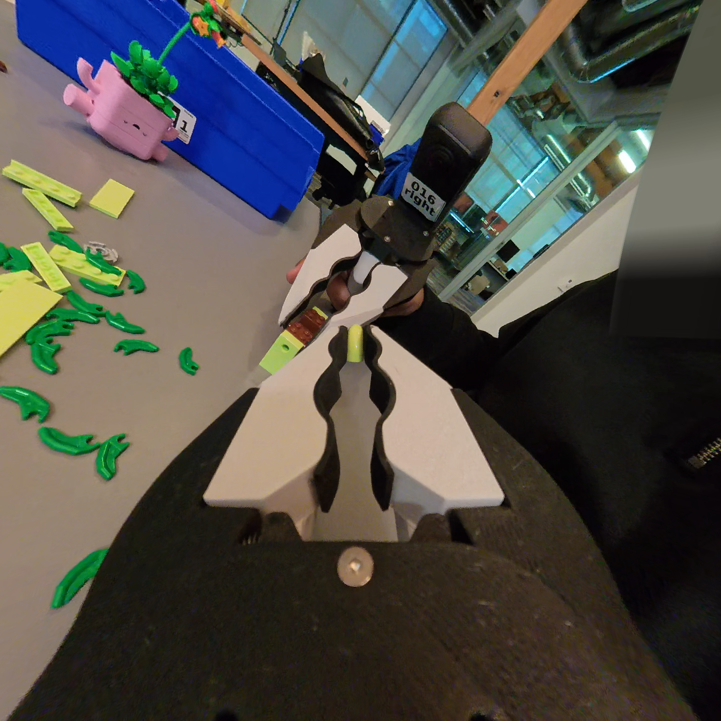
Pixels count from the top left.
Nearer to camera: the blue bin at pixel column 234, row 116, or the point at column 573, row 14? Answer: the blue bin at pixel column 234, row 116
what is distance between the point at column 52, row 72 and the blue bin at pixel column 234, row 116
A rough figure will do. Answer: 16cm
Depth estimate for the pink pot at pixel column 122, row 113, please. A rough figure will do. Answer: 25cm
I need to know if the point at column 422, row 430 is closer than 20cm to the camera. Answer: yes
